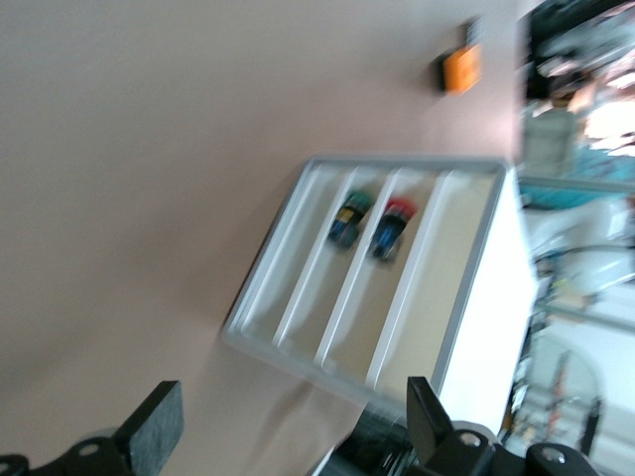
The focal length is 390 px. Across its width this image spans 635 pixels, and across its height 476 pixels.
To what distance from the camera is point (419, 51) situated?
79.5cm

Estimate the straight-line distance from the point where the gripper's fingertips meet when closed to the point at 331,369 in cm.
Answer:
26.2

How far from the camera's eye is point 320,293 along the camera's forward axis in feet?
1.58

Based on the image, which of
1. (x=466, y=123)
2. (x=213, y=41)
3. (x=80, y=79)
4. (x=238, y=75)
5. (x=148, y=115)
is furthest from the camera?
(x=466, y=123)

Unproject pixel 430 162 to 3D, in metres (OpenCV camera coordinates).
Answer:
(0.128, -0.094, 0.448)

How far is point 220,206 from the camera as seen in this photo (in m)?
0.47

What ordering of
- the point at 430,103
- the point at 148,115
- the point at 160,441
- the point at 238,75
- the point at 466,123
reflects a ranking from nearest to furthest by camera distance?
the point at 160,441 < the point at 148,115 < the point at 238,75 < the point at 430,103 < the point at 466,123

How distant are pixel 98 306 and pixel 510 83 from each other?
57.04 inches

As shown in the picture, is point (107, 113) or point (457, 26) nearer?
point (107, 113)

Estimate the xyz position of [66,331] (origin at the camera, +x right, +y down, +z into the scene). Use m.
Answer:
(-0.240, 0.085, 0.361)

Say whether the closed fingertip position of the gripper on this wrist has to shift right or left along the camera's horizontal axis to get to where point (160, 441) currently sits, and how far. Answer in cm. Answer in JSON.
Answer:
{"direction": "left", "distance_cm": 4.4}

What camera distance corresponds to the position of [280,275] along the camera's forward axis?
52.6cm

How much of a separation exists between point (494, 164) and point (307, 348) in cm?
29.1

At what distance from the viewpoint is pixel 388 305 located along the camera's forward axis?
42.2 centimetres

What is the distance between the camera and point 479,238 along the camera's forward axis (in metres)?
0.38

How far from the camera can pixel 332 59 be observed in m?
0.59

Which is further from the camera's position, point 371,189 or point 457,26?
point 457,26

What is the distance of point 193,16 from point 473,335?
45.1cm

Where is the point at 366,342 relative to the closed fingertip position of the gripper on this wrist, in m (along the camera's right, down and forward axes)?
(0.060, 0.046, 0.250)

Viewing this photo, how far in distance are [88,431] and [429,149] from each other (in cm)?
82.9

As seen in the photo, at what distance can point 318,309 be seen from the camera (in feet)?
1.55

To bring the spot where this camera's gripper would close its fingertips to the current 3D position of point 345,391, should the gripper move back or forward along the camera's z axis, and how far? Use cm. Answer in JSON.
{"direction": "forward", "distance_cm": 23.3}

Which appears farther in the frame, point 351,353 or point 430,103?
point 430,103

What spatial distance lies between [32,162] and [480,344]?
1.567 ft

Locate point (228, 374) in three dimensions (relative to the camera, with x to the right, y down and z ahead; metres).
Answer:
(-0.127, 0.183, 0.531)

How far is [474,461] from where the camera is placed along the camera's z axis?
0.311 feet
